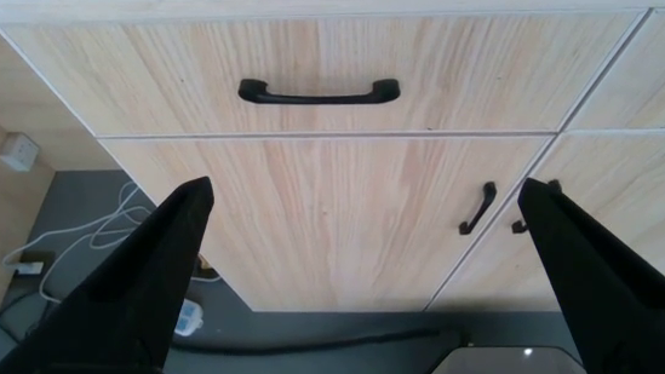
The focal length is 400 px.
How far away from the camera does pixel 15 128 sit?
1.081m

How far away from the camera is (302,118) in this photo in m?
0.365

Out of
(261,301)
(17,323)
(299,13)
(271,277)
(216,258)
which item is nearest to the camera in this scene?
(299,13)

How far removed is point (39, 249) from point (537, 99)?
1.267 metres

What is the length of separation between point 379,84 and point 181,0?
15.1 centimetres

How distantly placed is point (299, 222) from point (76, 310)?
1.542 ft

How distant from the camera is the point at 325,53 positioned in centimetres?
30.2

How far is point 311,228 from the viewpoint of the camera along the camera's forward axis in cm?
56.3

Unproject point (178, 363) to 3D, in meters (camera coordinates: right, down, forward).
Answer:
(-0.374, 0.432, 0.977)

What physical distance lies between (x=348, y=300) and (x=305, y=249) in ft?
1.020

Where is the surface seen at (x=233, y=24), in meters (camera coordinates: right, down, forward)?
(-0.067, -0.110, 0.282)

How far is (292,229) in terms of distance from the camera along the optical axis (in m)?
0.567

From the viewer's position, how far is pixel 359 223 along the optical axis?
0.551 meters

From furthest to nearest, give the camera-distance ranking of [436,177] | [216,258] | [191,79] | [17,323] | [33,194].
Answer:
[33,194], [17,323], [216,258], [436,177], [191,79]

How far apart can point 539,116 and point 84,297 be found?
1.234ft

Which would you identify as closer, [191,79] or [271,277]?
[191,79]

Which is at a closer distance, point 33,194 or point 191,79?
point 191,79

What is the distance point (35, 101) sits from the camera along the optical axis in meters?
0.989

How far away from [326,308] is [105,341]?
0.913 m

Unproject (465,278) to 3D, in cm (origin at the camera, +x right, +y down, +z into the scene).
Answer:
(25.6, 17.6, 76.0)

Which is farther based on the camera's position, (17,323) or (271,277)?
(17,323)

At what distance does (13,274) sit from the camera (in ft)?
3.575

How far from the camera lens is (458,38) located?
289mm
